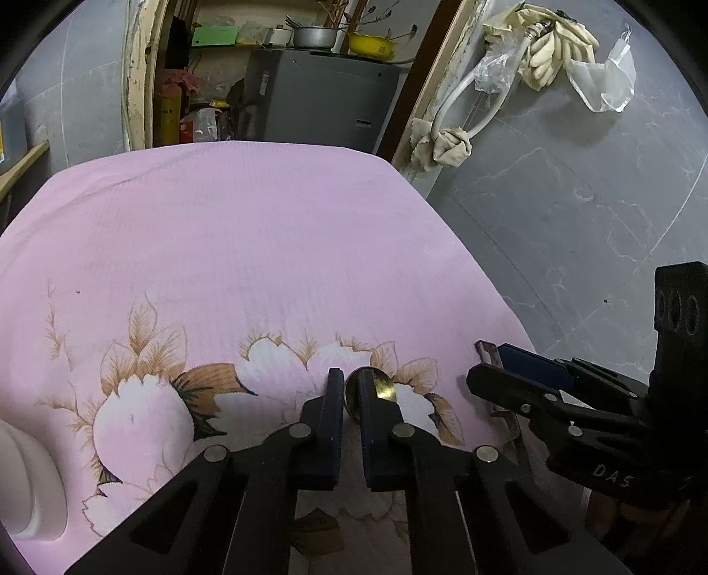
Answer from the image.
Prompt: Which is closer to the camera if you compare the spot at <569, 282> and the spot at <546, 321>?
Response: the spot at <569, 282>

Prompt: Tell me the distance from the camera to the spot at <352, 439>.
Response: 10.8 centimeters

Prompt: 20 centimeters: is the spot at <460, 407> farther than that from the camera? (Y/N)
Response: N

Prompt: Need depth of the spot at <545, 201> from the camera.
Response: 47.7 centimeters

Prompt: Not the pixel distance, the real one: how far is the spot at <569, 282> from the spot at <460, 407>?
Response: 56.0 centimeters

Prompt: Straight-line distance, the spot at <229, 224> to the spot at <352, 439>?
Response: 14.7 centimeters

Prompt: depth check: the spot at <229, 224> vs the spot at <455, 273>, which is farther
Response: the spot at <455, 273>

